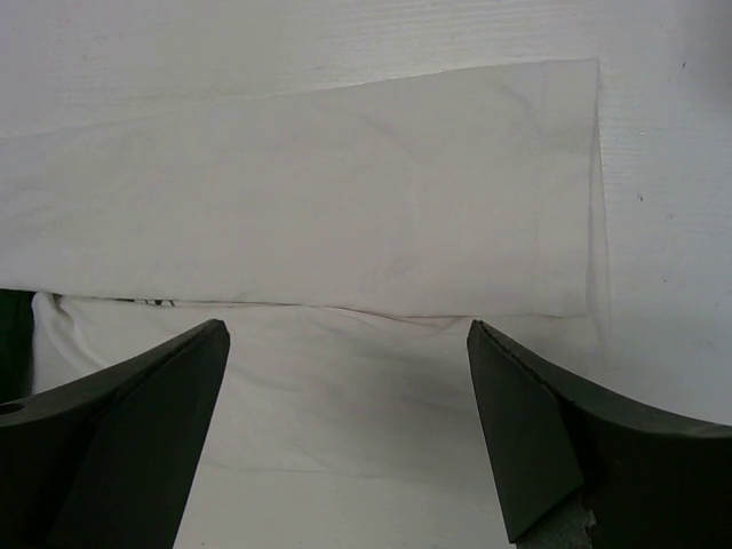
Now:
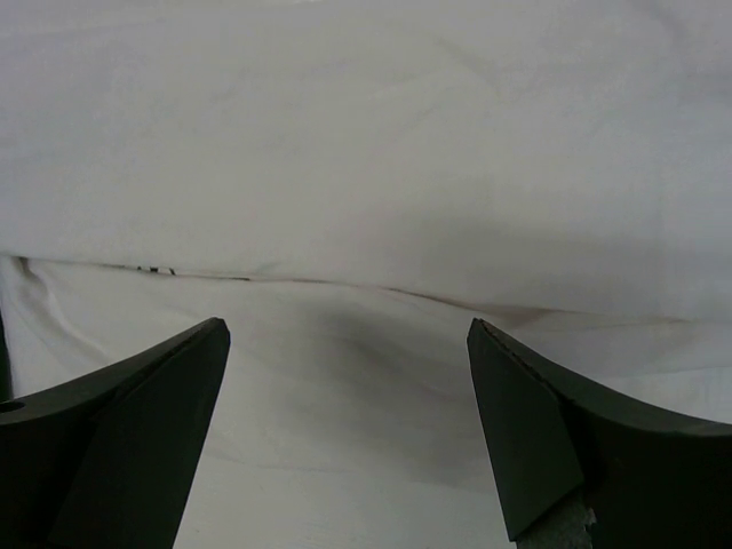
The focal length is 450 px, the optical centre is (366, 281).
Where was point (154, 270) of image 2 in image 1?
[159, 303]
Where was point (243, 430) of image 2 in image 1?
[226, 437]
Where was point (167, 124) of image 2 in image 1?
[170, 187]
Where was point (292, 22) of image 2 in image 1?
[261, 110]
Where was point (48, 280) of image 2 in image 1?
[74, 314]
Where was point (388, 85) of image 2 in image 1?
[331, 152]
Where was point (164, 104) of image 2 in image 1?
[168, 172]
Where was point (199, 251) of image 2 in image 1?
[192, 284]
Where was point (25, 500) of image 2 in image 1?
on the gripper
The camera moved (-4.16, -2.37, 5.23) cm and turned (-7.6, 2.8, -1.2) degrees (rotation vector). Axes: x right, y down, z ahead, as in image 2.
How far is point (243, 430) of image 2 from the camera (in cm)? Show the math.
Same point in image 1: (226, 437)
Lens distortion: small
Without the rotation = (226, 437) rotated by (7.6, -2.8, 1.2) degrees = (204, 372)
Shift in y = 372 − 430 = -58 px
Pixels from centre = 372 − 281 = 91 px
Depth = (focal length × move down − pixels from centre × move ahead) / shift = (450 × (-2.37) − 91 × 5.23) / (-58) = (-1066.5 − 475.93) / (-58) = -1542.43 / (-58) = 26.6 cm
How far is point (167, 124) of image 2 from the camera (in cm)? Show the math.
Same point in image 1: (170, 187)
Lens distortion: small
Without the rotation = (170, 187) rotated by (7.6, -2.8, 1.2) degrees = (138, 115)
Shift in x = 138 − 167 = -29 px
Pixels from centre = 138 − 366 = -228 px
Depth = (focal length × move right − pixels from centre × move ahead) / shift = (450 × (-4.16) − (-228) × 5.23) / (-29) = (-1872 − (-1192.44)) / (-29) = -679.56 / (-29) = 23.4 cm
